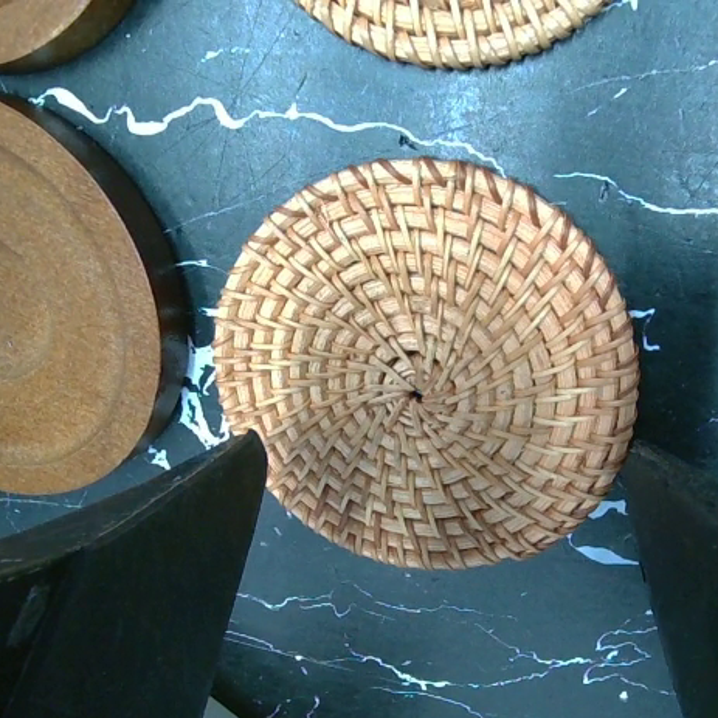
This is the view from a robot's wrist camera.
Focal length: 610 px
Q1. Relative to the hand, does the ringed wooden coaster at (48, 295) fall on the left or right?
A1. left

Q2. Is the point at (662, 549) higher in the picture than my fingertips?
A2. no

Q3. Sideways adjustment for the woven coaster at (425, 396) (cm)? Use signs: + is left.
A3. +0.3

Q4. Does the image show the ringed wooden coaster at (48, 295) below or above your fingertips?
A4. above

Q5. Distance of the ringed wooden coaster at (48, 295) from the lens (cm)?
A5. 15.6

